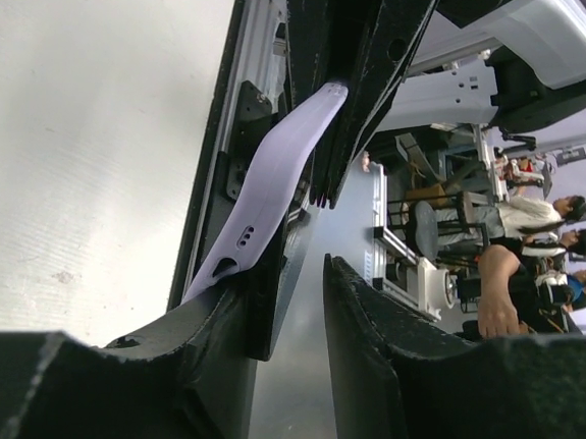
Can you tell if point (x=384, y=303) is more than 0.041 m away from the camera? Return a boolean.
True
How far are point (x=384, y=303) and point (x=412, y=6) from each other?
0.13 m
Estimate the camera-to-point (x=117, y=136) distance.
0.41 m
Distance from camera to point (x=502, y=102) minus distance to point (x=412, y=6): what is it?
0.26 m
